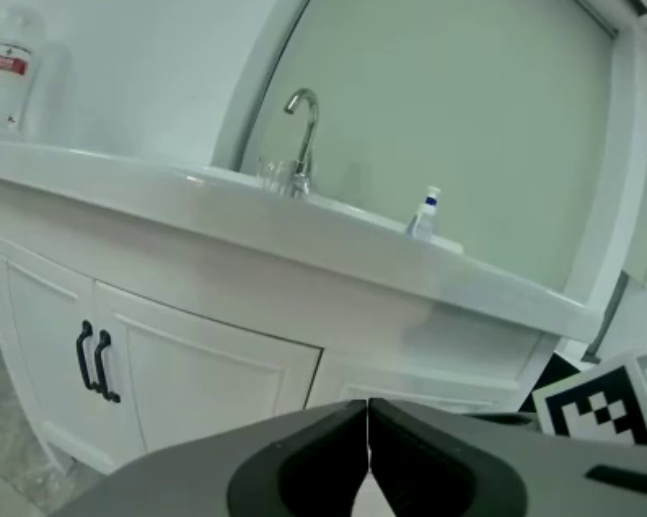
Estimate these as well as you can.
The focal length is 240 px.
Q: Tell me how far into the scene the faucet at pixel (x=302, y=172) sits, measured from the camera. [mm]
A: 575 millimetres
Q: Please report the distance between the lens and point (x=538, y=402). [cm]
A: 9.9 centimetres
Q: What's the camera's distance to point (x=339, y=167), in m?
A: 0.798 metres
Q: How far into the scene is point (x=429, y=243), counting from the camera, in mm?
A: 196 millimetres
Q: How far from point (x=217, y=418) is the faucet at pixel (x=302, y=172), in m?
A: 0.511 metres
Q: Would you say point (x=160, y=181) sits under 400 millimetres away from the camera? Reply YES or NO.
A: YES
